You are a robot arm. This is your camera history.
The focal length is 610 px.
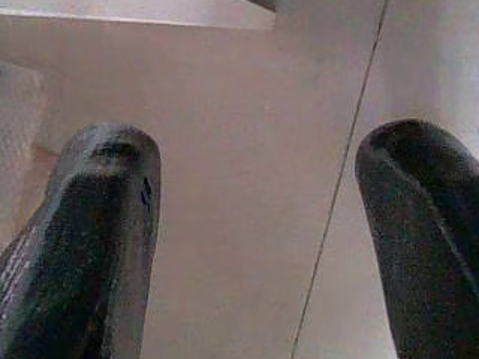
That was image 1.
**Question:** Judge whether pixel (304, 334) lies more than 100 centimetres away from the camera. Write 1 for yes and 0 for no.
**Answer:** 0

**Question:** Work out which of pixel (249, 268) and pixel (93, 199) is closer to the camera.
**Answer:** Pixel (93, 199)

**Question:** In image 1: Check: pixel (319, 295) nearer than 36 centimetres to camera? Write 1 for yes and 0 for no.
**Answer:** 0

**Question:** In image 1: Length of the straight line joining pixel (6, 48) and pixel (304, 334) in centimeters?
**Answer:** Around 48.2 centimetres

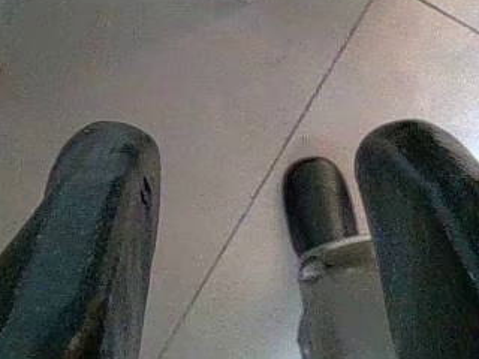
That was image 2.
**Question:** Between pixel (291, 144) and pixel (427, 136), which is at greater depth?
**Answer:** Pixel (291, 144)

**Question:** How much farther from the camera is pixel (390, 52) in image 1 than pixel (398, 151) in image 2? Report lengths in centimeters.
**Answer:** 53.7 centimetres

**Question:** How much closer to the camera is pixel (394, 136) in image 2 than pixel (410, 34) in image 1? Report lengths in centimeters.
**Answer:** 52.4 centimetres

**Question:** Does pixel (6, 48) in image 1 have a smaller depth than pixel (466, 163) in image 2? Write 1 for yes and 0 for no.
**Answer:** 0

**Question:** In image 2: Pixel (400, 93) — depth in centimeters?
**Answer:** Around 64.2 centimetres

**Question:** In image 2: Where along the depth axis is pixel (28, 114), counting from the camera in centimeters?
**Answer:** Around 67.1 centimetres

